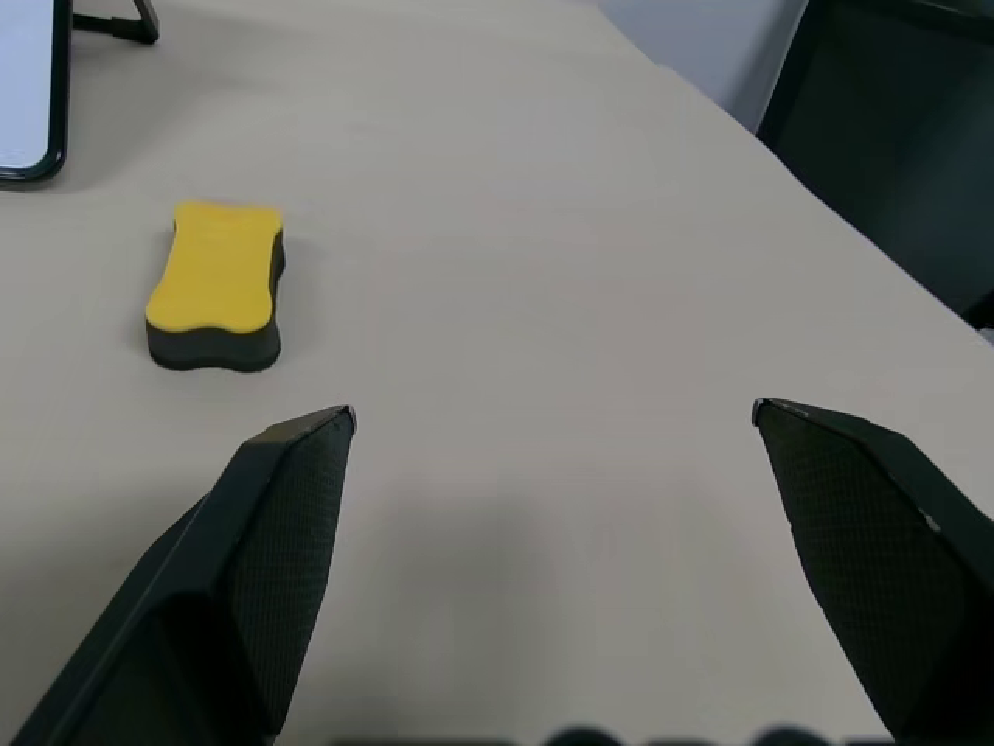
the eraser at (215, 283), width
Reply in plain English.

The eraser at (215, 283) is approximately 3.4 cm in width.

